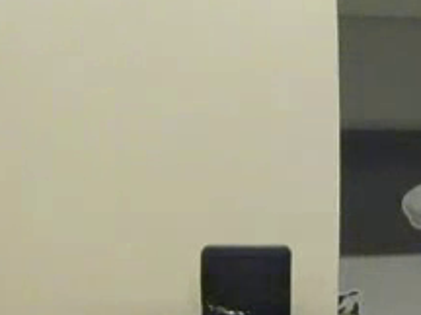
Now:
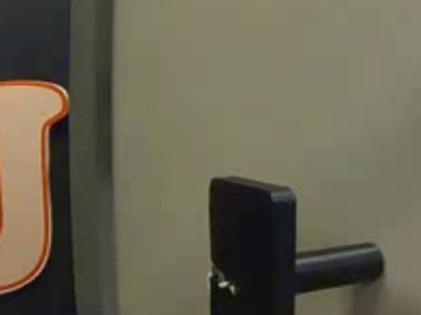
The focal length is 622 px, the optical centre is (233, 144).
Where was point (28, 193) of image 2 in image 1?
out of view
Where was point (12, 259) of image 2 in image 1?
out of view
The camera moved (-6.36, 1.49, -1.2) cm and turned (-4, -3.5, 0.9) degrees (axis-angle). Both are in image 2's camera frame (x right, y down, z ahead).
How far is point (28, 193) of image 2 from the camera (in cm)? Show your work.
In image 1: out of view, so can't triangulate
Depth ~ 35.9 cm
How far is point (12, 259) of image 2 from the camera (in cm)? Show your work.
In image 1: out of view, so can't triangulate
Depth ~ 36.1 cm
